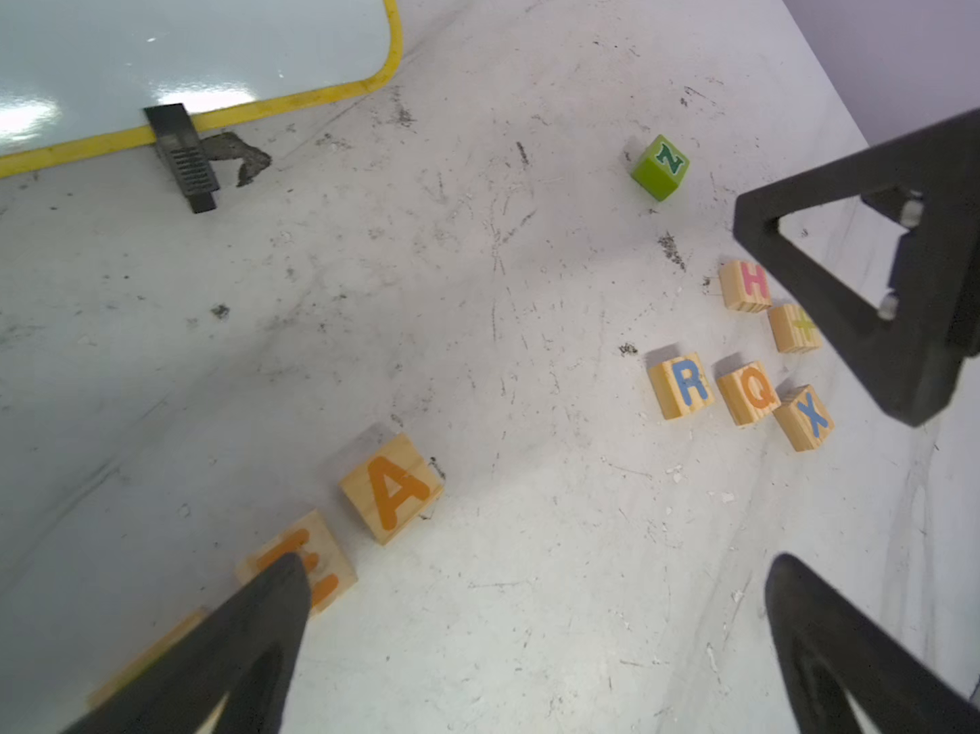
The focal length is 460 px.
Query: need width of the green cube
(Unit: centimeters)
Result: 3.4 cm
